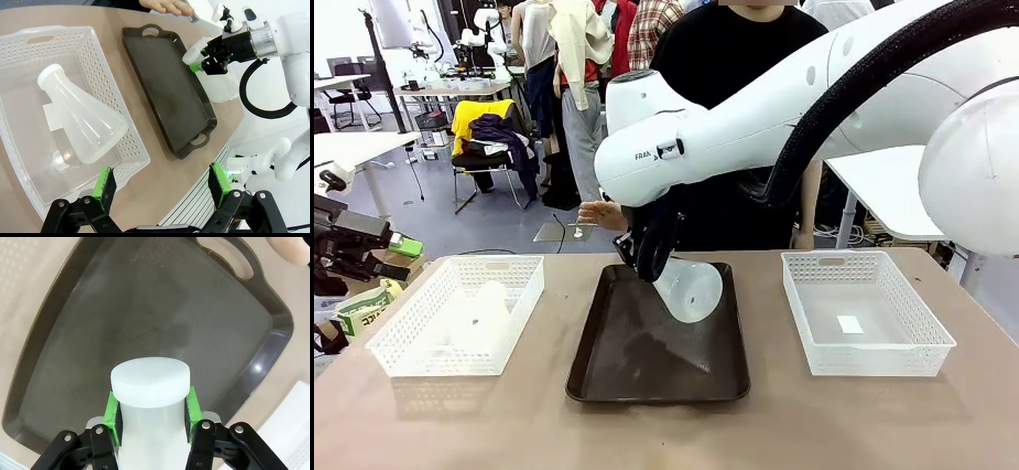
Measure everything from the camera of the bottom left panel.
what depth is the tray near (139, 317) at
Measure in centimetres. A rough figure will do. Estimated at 23 cm.
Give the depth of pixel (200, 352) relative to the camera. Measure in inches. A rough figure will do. Estimated at 10 in.
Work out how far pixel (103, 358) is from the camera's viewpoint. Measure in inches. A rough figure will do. Approximately 10 in.
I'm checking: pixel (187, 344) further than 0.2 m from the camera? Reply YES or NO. YES
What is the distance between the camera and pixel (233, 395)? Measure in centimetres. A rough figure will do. I'd say 28 cm.
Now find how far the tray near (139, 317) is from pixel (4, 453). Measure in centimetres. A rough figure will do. Straight line: 38 cm.
